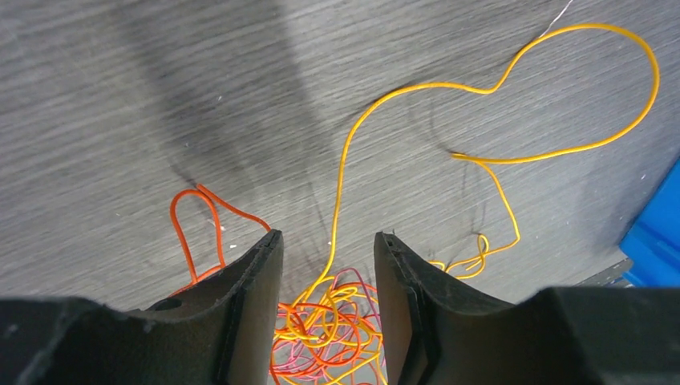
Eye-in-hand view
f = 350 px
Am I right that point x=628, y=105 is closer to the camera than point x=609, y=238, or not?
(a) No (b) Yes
b

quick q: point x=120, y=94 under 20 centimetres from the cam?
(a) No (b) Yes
b

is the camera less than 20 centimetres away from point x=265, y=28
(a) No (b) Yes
b

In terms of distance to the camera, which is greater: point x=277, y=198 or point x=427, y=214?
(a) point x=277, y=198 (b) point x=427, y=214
b

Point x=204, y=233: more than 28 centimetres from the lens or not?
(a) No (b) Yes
a

